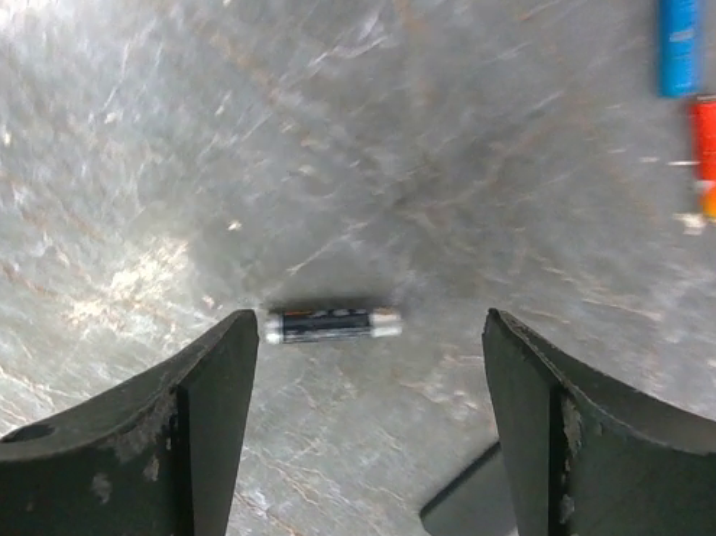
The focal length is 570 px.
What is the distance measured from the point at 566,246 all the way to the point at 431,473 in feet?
0.33

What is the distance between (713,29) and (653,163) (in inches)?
1.71

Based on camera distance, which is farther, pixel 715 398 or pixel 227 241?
pixel 715 398

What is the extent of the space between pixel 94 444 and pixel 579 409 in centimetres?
6.5

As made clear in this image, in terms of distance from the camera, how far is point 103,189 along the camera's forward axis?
161mm

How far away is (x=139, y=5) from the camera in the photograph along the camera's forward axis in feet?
0.47

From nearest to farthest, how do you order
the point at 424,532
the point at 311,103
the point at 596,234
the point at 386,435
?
1. the point at 311,103
2. the point at 596,234
3. the point at 386,435
4. the point at 424,532

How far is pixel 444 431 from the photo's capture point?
0.696ft

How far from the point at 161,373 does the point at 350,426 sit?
0.12m

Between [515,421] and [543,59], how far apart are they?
0.11m

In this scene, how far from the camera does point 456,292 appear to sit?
0.19 meters

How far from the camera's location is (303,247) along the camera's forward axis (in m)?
0.18

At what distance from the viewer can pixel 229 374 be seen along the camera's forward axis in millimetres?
122

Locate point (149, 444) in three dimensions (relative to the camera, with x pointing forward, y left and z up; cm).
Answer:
(7.9, 2.9, -2.4)

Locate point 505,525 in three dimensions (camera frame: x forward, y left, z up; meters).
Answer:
(0.229, -0.060, -0.104)

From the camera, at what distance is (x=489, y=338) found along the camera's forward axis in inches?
5.49

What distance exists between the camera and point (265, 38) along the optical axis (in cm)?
15.1

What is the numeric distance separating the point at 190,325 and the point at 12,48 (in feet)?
0.30

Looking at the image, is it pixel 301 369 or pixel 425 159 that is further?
pixel 301 369

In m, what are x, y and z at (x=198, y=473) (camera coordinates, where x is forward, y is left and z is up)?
(0.100, 0.028, -0.036)

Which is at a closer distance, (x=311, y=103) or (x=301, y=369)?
(x=311, y=103)

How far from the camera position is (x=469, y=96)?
0.16 metres

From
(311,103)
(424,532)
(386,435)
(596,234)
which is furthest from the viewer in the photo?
(424,532)
